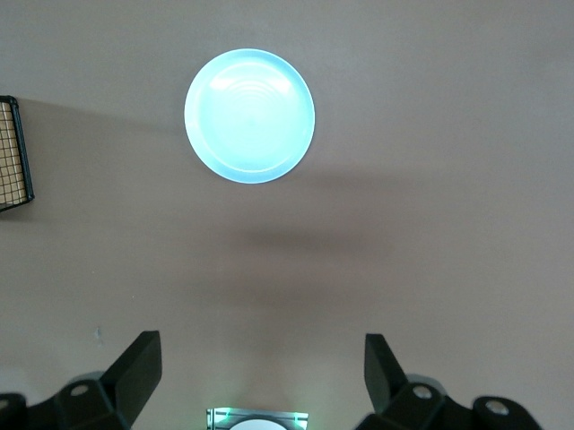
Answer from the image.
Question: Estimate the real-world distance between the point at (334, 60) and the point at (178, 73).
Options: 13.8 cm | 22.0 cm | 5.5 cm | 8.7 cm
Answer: 22.0 cm

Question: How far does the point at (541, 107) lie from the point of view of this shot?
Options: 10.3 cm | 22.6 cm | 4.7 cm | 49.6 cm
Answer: 49.6 cm

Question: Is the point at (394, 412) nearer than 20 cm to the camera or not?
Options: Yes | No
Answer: Yes

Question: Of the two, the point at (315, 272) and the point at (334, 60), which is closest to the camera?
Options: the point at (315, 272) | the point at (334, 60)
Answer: the point at (334, 60)

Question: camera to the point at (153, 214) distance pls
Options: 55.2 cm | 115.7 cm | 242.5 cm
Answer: 55.2 cm

